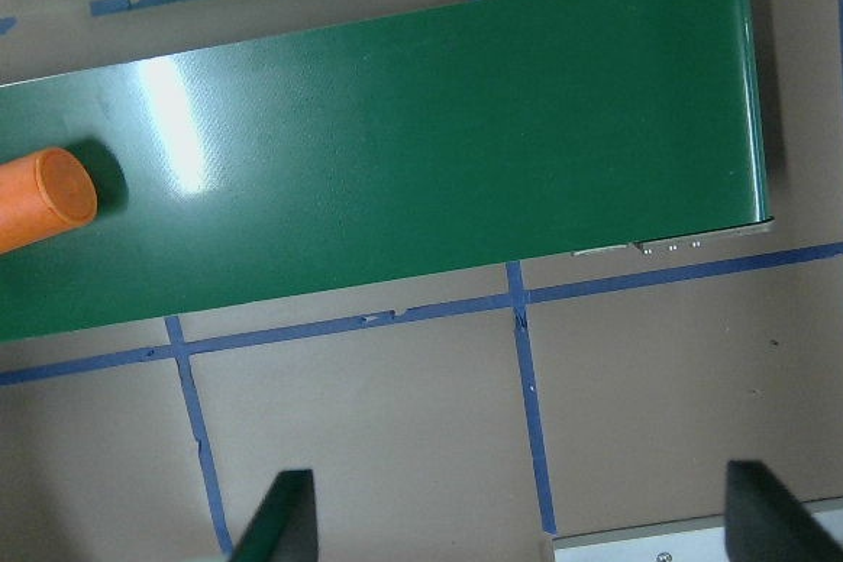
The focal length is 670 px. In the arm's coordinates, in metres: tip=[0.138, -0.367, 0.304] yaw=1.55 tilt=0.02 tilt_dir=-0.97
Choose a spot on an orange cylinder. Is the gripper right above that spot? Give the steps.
Orange cylinder: at (47, 187)
Going straight down, the gripper lands at: (492, 266)
Offset right in the image ≈ -0.242 m
Offset up in the image ≈ 0.065 m
Image right, in the arm's axes = (cos(yaw), sin(yaw)) = (cos(1.55), sin(1.55)) = (0.021, 1.000)
Image up, in the arm's axes = (-sin(yaw), cos(yaw)) = (-1.000, 0.021)
Move = offset right × image right + offset up × image up = -0.242 × (0.021, 1.000) + 0.065 × (-1.000, 0.021) = (-0.070, -0.241) m
New position = tip + move = (0.138, -0.367) + (-0.070, -0.241) = (0.068, -0.608) m
Length of the move = √((-0.070)² + (-0.241)²) = 0.251 m
Lined up (within 0.02 m)? 0.251 ≥ 0.02, so no
